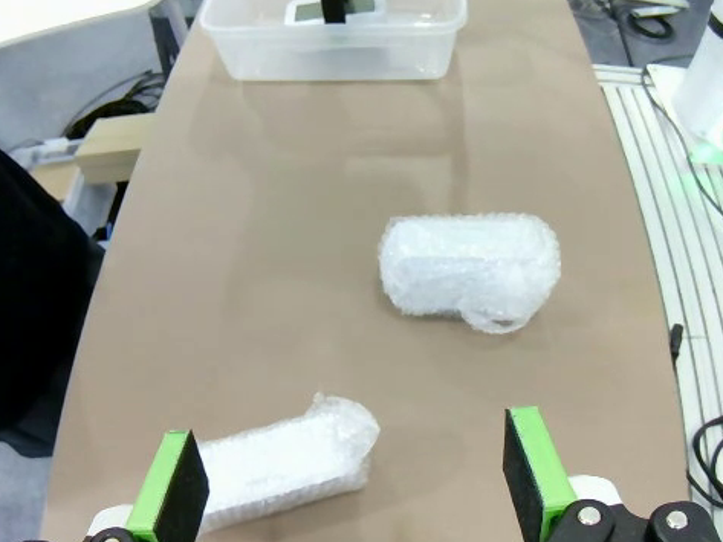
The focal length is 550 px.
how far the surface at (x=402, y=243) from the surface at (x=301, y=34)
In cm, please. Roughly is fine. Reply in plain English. Roughly 31 cm in a straight line.
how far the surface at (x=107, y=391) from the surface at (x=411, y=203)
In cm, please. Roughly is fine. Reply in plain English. Roughly 37 cm in a straight line.
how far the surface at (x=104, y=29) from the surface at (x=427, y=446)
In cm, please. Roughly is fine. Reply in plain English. Roughly 272 cm in a straight line.
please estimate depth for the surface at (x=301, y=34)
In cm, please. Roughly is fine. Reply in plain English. I'd say 61 cm.
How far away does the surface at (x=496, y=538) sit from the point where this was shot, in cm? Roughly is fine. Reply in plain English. 42 cm, roughly.
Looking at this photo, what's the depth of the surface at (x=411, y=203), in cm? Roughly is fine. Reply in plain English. I'd estimate 59 cm.
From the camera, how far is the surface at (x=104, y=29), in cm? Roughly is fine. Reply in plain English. The depth is 240 cm.
